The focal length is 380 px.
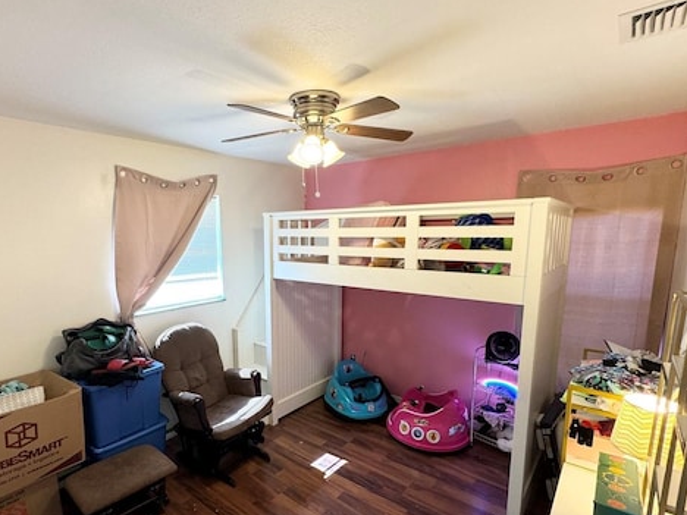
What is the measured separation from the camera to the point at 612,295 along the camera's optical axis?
277 cm

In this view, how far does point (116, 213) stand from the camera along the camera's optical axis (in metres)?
2.55

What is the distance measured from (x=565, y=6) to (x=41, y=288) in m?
2.90

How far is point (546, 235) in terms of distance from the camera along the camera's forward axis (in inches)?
82.4

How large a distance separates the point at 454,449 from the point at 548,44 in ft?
8.51

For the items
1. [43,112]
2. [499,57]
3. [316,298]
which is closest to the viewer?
[499,57]

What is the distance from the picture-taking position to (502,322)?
123 inches

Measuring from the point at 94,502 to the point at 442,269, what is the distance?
91.4 inches

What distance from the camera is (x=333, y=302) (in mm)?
3867

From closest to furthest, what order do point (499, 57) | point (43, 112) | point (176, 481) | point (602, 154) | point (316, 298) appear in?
point (499, 57)
point (43, 112)
point (176, 481)
point (602, 154)
point (316, 298)

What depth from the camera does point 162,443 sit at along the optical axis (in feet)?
8.00

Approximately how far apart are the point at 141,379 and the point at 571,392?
7.77 feet

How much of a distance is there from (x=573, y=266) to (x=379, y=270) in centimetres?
139

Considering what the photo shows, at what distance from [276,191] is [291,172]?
311 mm

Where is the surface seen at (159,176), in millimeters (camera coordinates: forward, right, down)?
(2801, -1416, -606)

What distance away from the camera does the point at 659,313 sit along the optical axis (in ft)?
8.72

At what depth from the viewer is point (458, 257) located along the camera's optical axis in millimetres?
2277

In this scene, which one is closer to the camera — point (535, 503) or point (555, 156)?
point (535, 503)

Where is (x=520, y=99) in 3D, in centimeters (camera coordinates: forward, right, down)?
(219, 89, -81)

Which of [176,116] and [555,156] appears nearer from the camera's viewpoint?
[176,116]

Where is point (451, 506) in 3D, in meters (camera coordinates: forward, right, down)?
(2.34, 0.65, 1.55)

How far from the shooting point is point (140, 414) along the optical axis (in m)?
2.29

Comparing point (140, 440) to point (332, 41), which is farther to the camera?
point (140, 440)
